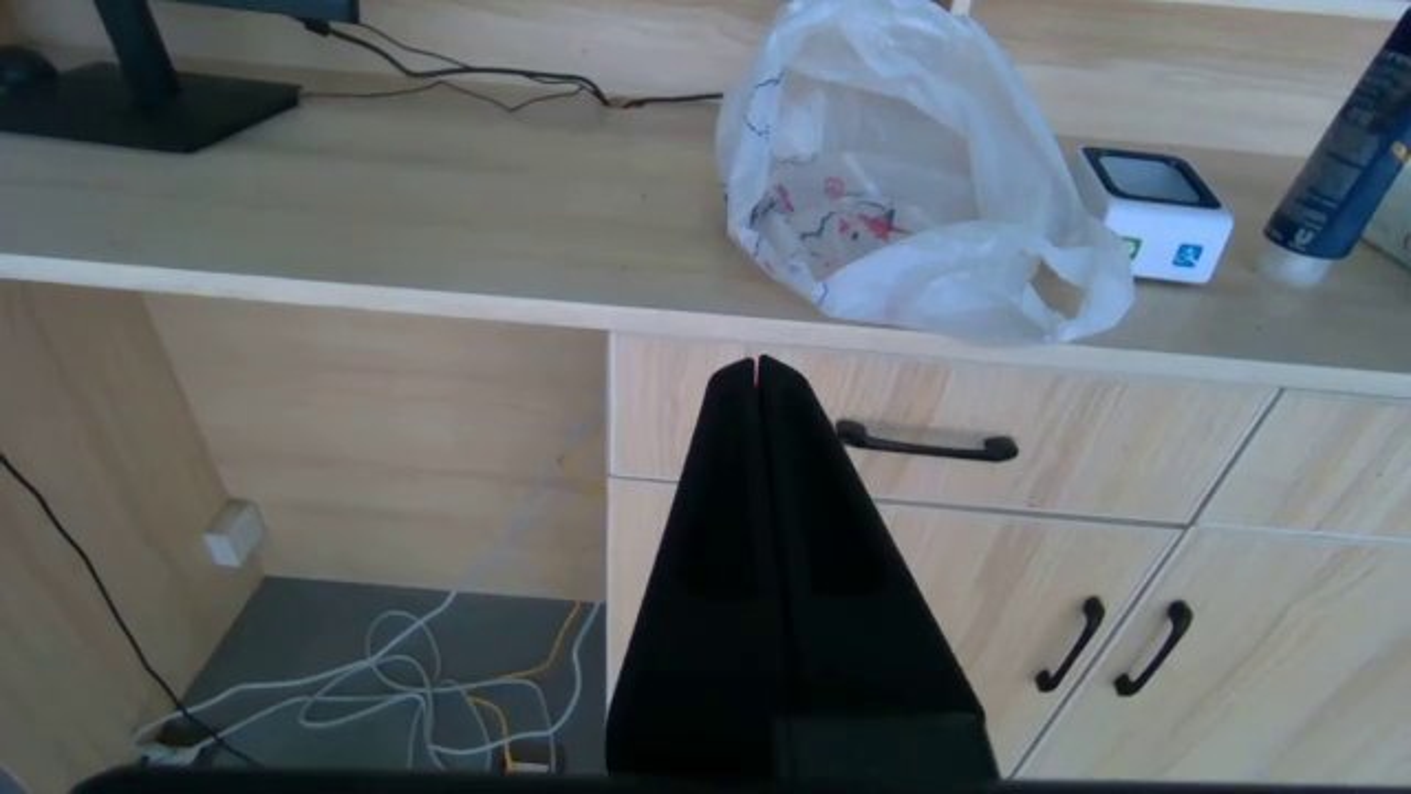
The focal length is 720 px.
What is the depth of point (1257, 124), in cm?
85.7
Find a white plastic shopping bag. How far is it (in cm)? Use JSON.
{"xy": [905, 166], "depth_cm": 63.2}
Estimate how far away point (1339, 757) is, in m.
0.736
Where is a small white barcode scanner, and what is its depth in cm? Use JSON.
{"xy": [1158, 208], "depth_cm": 52.1}
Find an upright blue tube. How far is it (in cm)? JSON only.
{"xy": [1334, 166], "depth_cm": 52.2}
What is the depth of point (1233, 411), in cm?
49.2
